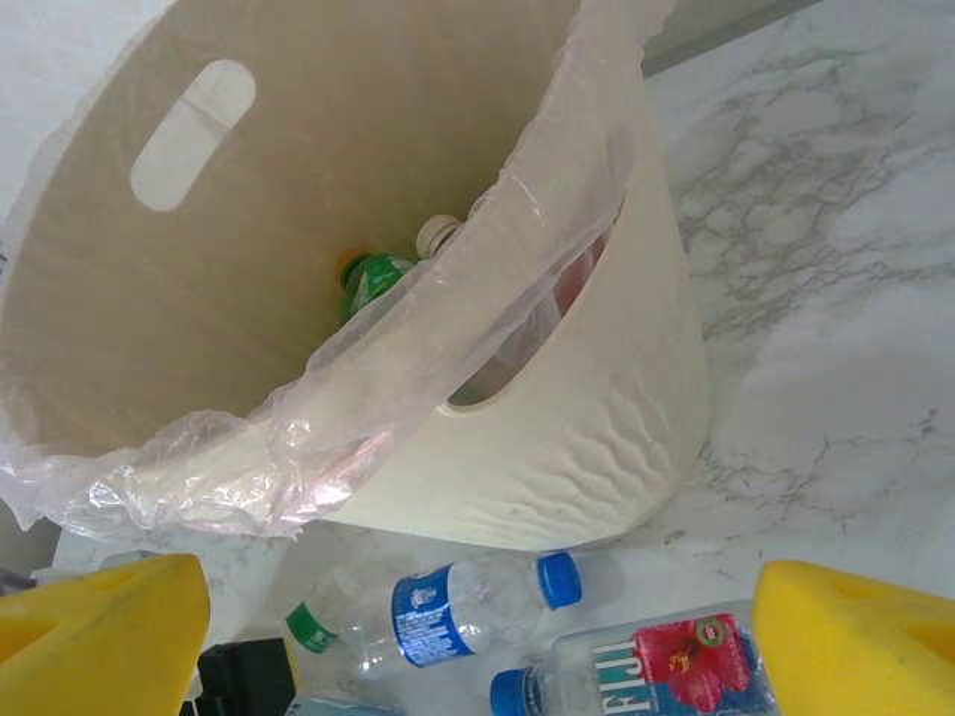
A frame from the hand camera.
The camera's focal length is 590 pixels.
If a divider is placed between the red-flower-labelled bottle at <657, 673> and the blue-labelled bottle at <449, 604>, on which side of it in the image does the blue-labelled bottle at <449, 604> end up, left or right?

Left

Would a block dropped immediately to the image-left of the red-flower-labelled bottle at <657, 673> crowd the space between the red-flower-labelled bottle at <657, 673> and the blue-labelled bottle at <449, 604>?

Yes

